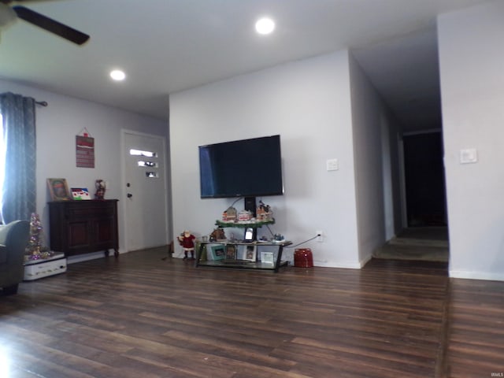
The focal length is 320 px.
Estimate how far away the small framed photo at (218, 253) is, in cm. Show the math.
Opposite edges: (217, 244), (217, 260)
True size ≈ 20.7 cm
Size in pixels = 260 - 244 = 16 px
Distance from the camera = focal length × true size / size in pixels = 320 × 20.7 / 16 = 414.0 cm
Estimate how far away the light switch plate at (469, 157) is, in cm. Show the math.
Opposite edges: (459, 156), (477, 156)
True size ≈ 15.9 cm
Size in pixels = 477 - 459 = 18 px
Distance from the camera = focal length × true size / size in pixels = 320 × 15.9 / 18 = 282.7 cm
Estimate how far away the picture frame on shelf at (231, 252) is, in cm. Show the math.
Opposite edges: (231, 244), (231, 259)
True size ≈ 19.8 cm
Size in pixels = 259 - 244 = 15 px
Distance from the camera = focal length × true size / size in pixels = 320 × 19.8 / 15 = 422.4 cm
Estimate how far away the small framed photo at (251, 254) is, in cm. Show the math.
Opposite edges: (250, 245), (250, 261)
True size ≈ 18.8 cm
Size in pixels = 261 - 245 = 16 px
Distance from the camera = focal length × true size / size in pixels = 320 × 18.8 / 16 = 376.0 cm
